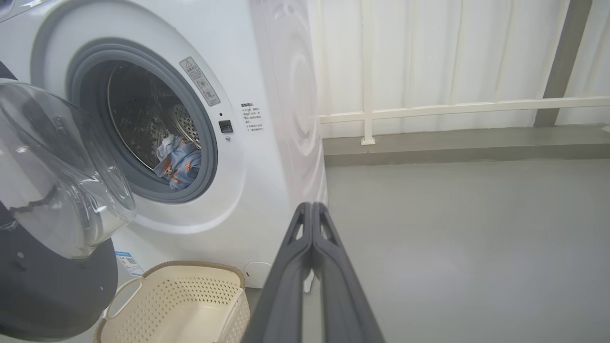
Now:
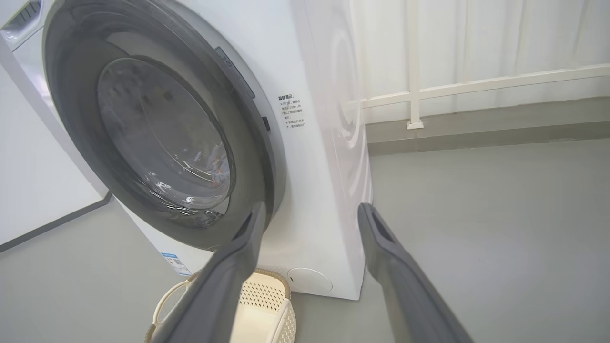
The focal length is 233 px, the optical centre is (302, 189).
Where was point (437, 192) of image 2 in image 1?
[383, 200]
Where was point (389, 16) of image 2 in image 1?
[348, 44]
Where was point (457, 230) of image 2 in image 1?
[397, 232]
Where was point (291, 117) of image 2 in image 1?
[251, 122]
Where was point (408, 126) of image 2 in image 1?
[362, 142]
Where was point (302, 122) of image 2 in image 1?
[260, 126]
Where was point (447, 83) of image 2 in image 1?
[396, 107]
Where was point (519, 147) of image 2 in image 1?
[452, 165]
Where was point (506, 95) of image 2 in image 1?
[444, 121]
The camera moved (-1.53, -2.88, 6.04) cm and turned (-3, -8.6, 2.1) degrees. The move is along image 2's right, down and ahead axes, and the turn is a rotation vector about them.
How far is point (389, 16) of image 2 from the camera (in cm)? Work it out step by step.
Same point in image 1: (348, 44)
Lens distortion: small
With the camera's turn undone = (348, 44) rotated by (3, 8.6, -2.1) degrees = (382, 17)
Shift in x = 382 - 389 = -7 px, too small to triangulate
Depth ≈ 101.8 cm
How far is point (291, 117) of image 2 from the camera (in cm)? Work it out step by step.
Same point in image 1: (251, 122)
Lens distortion: small
With the camera's turn undone = (251, 122) rotated by (3, 8.6, -2.1) degrees = (284, 111)
Shift in x = 284 - 291 = -7 px, too small to triangulate
Depth ≈ 33.3 cm
